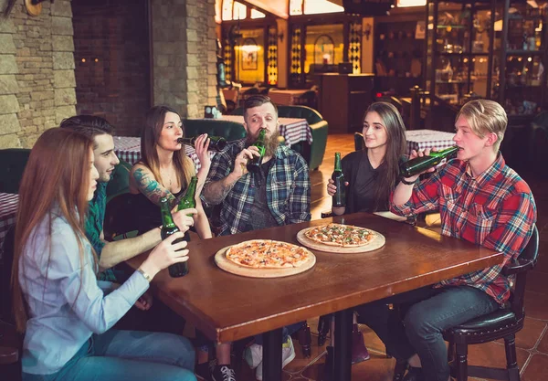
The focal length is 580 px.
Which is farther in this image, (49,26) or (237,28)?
(237,28)

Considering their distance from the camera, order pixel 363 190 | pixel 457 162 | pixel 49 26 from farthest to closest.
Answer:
pixel 49 26 → pixel 363 190 → pixel 457 162

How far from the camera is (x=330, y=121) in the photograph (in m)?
12.8

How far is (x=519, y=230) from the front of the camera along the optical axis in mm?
2189

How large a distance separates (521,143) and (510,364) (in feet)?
21.2

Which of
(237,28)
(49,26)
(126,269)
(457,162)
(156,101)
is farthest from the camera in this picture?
(237,28)

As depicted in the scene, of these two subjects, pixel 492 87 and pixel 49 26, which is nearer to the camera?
pixel 49 26

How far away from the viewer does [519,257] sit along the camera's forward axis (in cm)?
228

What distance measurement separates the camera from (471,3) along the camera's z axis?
8.48 meters

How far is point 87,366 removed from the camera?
1756 mm

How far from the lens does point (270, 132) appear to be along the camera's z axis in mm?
2938

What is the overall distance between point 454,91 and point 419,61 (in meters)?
4.71

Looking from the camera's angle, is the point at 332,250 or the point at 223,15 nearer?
the point at 332,250

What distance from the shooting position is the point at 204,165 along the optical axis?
281 centimetres

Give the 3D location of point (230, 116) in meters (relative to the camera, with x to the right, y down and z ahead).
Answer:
(-0.54, -0.92, 7.23)

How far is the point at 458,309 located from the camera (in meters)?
2.19

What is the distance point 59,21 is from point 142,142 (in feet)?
10.4

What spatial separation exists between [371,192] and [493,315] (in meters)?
0.99

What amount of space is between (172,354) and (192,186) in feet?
2.04

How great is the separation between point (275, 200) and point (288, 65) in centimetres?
1294

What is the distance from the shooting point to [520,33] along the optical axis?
26.3ft

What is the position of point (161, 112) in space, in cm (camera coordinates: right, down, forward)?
(-58, -40, 301)

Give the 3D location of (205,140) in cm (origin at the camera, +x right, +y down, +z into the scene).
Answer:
(-32, -24, 274)
